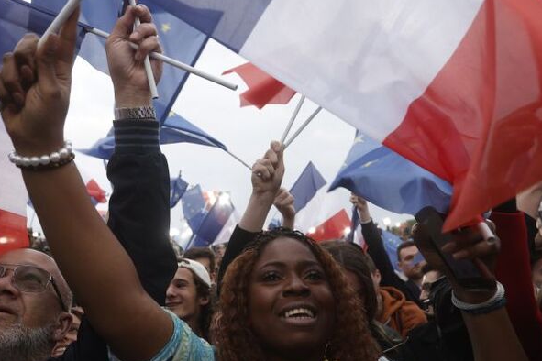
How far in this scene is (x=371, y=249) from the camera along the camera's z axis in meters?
5.42

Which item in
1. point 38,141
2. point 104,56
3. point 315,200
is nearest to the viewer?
point 38,141

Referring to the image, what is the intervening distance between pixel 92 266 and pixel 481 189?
94 cm

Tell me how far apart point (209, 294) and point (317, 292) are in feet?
5.69

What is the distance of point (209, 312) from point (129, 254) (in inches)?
85.6

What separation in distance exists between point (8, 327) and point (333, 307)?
49.8 inches

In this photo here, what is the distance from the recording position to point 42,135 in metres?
1.53

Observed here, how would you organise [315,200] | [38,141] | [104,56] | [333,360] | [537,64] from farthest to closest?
[315,200], [104,56], [333,360], [38,141], [537,64]

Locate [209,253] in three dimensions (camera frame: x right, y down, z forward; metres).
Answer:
(-0.56, 0.66, 5.48)

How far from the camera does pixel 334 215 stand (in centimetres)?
803

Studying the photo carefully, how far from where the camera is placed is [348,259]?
3345mm

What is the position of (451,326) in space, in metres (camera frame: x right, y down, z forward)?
(0.60, 0.49, 2.05)

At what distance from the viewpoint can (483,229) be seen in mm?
1409

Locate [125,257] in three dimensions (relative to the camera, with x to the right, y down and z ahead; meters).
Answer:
(-0.38, 0.20, 1.58)

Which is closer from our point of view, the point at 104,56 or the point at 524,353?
the point at 524,353

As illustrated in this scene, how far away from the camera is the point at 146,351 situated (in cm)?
157

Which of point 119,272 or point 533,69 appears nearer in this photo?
point 533,69

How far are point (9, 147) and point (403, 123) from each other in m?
1.94

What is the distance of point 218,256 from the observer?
24.2 feet

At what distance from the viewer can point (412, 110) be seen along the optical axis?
161cm

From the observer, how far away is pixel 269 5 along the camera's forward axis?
1.76 meters

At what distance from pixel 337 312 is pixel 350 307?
0.19 ft
